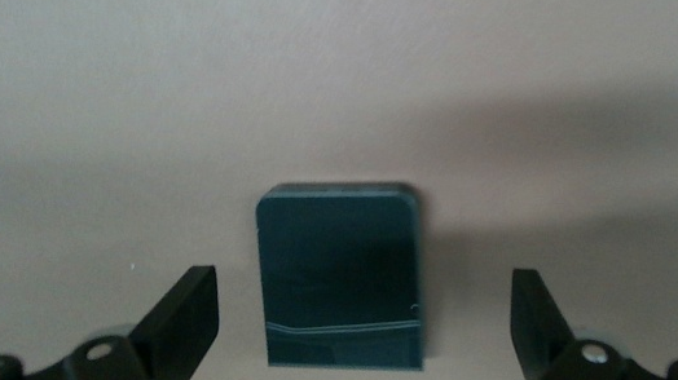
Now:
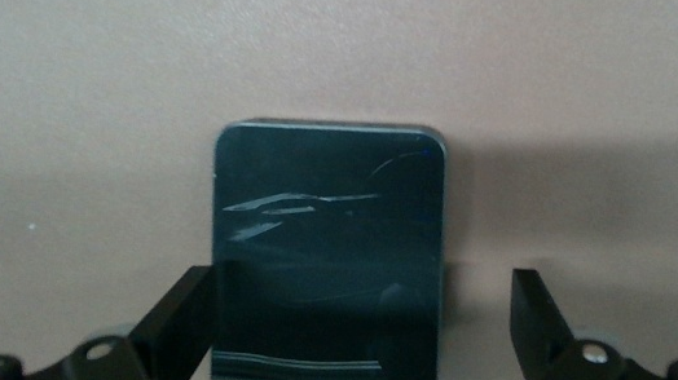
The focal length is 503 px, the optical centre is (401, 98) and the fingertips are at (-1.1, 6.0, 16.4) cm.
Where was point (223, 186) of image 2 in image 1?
[265, 247]
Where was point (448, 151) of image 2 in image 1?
[419, 204]
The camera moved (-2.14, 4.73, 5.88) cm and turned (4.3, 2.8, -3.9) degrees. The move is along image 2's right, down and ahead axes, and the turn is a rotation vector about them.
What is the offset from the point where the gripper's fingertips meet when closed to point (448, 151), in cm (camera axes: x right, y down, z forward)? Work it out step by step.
Match in image 1: (419, 204)
Lens distortion: small
Corrected for the turn = (419, 204) rotated by (-4.3, -2.8, 3.9) degrees = (386, 244)
Parallax in y = 244 - 151 = 93 px
Pixels from centre = 244 - 98 = 146 px
Depth = (focal length * move down - pixels from centre * move ahead) / parallax = (503 * 4.73 - 146 * 5.88) / 93 = (2379.19 - 858.48) / 93 = 1520.71 / 93 = 16.4 cm
Right of the camera = (x - centre x) * depth / focal length = (448 - 401) * 16.4 / 503 = 1.5 cm
Down from the camera = (y - centre y) * depth / focal length = (151 - 98) * 16.4 / 503 = 1.7 cm
From the fingertips = (right, down, depth) - fingertips = (1.5, 1.7, 16.4) - (-1.1, 6.0, 16.4) = (2.6, -4.3, 0.0) cm
Is that point where the fingertips would close? no
